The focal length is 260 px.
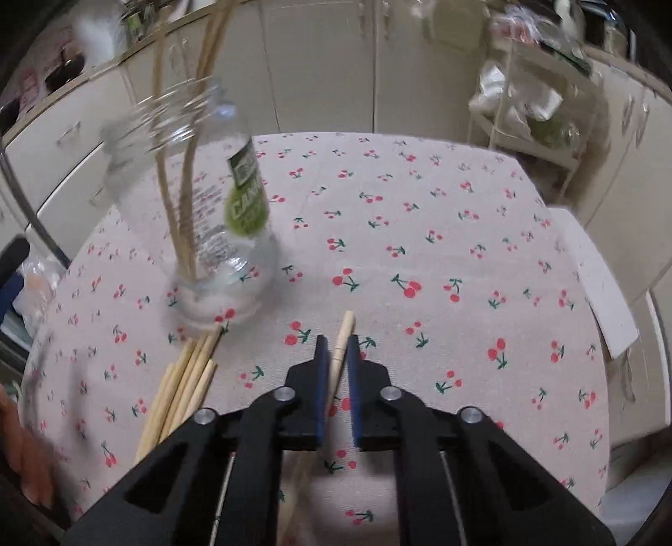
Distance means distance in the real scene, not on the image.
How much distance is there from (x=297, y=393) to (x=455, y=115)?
89.3cm

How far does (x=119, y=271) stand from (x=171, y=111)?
0.157m

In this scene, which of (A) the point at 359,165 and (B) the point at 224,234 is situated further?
(A) the point at 359,165

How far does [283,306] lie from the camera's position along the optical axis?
0.445ft

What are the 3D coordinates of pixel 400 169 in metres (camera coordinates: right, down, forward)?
(0.054, -0.096, 0.202)

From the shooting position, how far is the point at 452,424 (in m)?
0.067

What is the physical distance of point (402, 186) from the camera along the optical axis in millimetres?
189

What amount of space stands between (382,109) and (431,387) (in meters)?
0.858

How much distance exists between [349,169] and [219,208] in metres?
0.139

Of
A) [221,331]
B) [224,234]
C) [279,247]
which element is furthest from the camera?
[279,247]

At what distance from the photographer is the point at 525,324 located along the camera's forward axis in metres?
0.118

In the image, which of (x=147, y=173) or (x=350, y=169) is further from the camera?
(x=350, y=169)

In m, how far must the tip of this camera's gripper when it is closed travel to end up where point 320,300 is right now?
0.029

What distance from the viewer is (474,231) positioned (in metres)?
0.159

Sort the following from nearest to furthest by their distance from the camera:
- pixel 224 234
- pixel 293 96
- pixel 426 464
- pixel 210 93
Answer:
pixel 426 464
pixel 210 93
pixel 224 234
pixel 293 96

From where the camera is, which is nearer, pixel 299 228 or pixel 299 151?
pixel 299 228

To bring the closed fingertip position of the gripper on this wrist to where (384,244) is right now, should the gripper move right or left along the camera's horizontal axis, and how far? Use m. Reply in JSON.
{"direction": "right", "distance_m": 0.028}

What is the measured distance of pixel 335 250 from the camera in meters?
0.156

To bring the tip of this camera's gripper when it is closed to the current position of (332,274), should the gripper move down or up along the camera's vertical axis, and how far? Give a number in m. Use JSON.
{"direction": "up", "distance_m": 0.040}

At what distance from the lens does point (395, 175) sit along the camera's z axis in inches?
7.78

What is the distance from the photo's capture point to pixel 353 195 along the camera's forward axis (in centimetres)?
18.5

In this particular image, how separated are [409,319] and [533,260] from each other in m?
0.106

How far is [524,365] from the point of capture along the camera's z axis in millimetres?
105

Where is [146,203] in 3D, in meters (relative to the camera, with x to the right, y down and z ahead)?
(-0.080, -0.033, 0.083)

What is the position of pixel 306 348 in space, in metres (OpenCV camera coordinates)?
(-0.015, 0.032, 0.122)

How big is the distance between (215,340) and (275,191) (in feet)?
0.413

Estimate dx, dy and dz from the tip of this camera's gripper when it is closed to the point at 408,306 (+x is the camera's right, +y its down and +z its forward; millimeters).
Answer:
(36, -24, 3)
